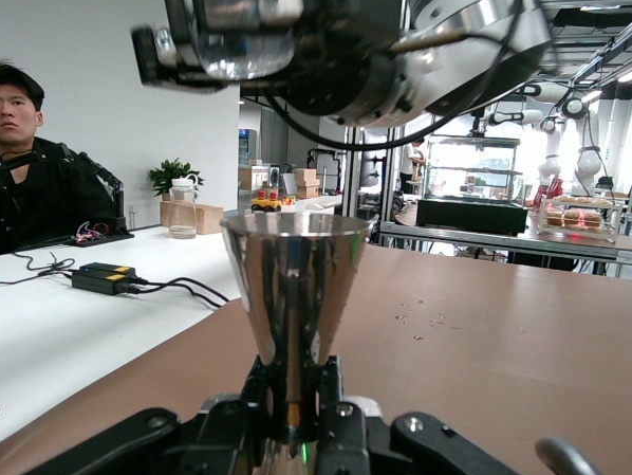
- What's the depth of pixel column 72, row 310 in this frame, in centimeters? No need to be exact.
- I'd say 71cm.
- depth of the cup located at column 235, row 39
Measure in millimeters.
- Somewhere near 235mm.
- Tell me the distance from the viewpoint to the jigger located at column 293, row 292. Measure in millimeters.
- Depth: 111mm.
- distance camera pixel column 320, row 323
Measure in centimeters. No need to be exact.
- Its depth is about 12cm.
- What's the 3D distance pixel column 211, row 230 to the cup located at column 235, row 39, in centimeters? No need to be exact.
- The distance is about 129cm.
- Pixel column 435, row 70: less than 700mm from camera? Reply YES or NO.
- YES
